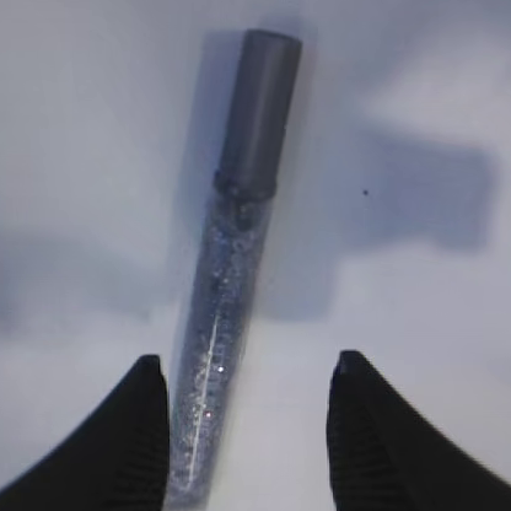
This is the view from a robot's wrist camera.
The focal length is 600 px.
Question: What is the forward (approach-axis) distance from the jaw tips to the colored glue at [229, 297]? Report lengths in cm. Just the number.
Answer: 3.0

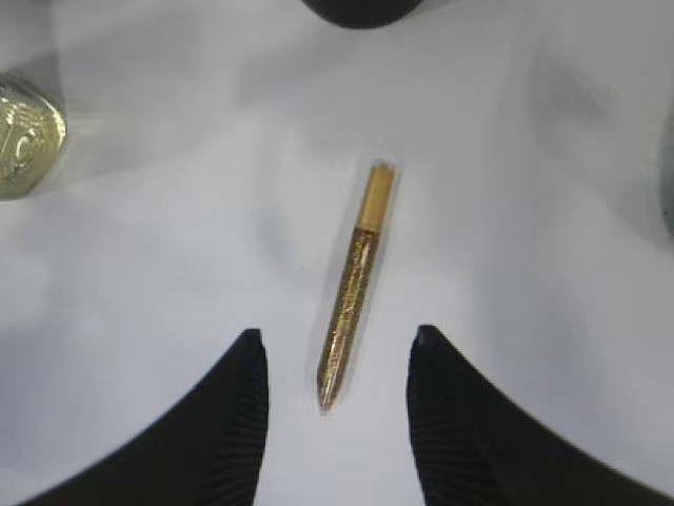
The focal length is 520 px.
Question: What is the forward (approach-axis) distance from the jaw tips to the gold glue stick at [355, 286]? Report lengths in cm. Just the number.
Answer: 12.7

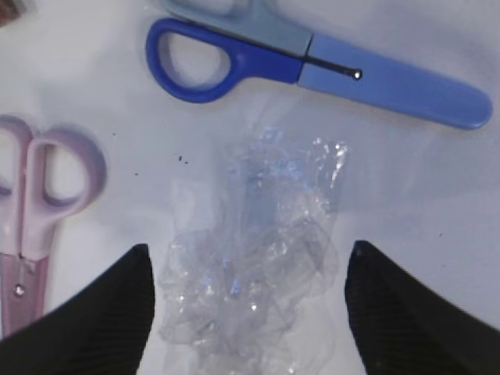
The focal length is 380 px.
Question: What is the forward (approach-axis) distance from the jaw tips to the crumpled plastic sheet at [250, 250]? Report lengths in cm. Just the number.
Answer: 3.3

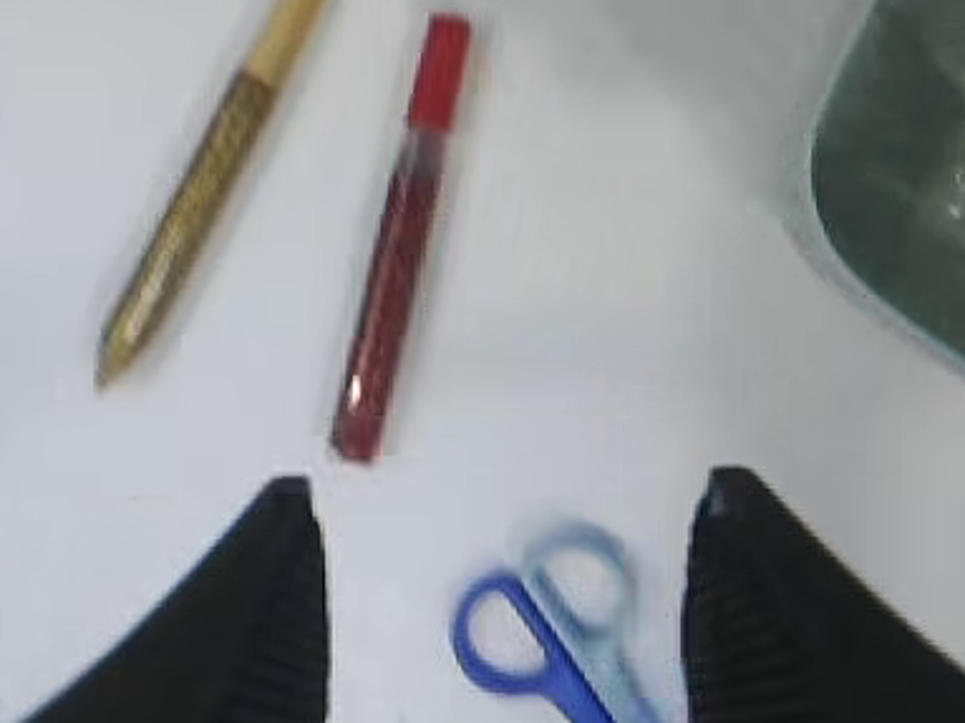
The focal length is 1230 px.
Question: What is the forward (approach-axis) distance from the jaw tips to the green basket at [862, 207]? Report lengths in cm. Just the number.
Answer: 21.1

